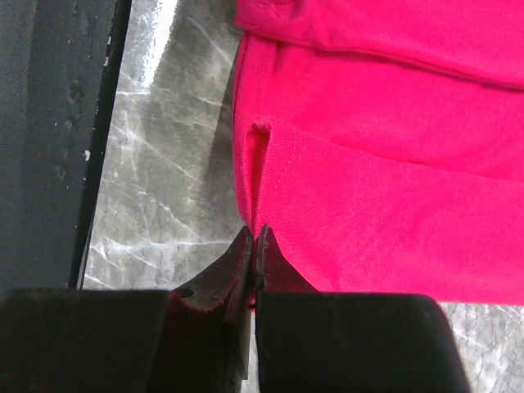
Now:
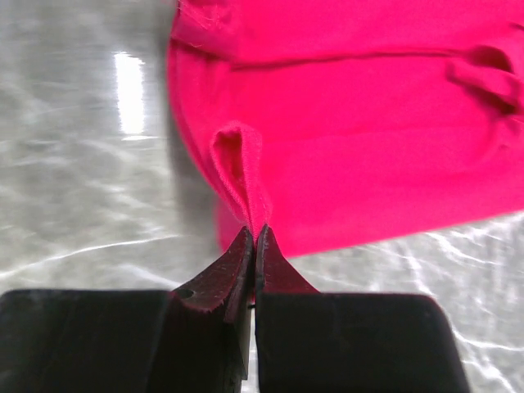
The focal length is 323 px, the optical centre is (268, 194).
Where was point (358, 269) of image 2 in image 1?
[490, 330]
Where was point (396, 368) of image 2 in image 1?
on the gripper
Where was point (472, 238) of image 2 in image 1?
out of view
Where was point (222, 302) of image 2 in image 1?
on the gripper
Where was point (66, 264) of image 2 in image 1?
[196, 253]
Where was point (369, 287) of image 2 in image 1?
[494, 351]
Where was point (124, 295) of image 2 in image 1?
on the gripper
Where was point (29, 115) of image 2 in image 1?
[210, 65]
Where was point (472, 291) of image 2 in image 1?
out of view
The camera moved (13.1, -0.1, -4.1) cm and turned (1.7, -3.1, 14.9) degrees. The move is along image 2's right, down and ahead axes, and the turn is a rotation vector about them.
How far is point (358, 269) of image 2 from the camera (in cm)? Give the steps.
Match in image 1: (490, 330)
Lens distortion: small
Corrected for the turn = (490, 330) rotated by (-1.7, 3.1, -14.9) degrees = (550, 280)
Shift in x = 550 - 358 = 192 px
Pixels from centre = 550 - 268 = 282 px
Depth = (focal length * move right - pixels from centre * move ahead) / shift = (323 * 13.1 - 282 * (-4.1)) / 192 = (4231.3 - (-1156.2)) / 192 = 5387.5 / 192 = 28.1 cm
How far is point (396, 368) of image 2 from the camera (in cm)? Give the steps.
Match in image 1: it moves with the camera, so can't triangulate
Depth: about 2.9 cm
